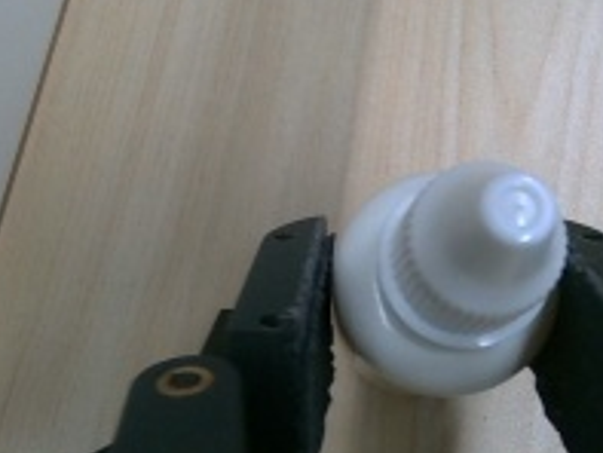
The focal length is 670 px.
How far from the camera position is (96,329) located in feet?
0.453

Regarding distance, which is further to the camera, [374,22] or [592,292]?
[374,22]

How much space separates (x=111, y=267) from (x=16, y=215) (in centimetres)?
2.3

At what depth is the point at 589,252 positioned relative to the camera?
0.089m

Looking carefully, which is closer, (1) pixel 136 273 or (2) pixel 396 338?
(2) pixel 396 338

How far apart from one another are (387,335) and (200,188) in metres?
0.068

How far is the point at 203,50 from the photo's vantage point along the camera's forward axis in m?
0.150

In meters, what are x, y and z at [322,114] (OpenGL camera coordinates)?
(0.005, 0.024, -0.146)

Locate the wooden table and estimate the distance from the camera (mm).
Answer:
(580,44), 147 mm

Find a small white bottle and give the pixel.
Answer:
(460, 280)

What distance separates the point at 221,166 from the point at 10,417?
6.4 centimetres

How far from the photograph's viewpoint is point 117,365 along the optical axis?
0.447ft

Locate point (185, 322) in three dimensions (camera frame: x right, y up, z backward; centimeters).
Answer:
(-2.3, -1.9, -13.7)

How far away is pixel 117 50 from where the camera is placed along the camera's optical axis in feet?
0.496

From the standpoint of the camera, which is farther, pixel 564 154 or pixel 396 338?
pixel 564 154

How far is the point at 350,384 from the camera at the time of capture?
133mm

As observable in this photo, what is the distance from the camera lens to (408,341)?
8.6 cm

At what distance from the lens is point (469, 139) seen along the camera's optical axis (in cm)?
14.3

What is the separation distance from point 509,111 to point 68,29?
0.326 ft
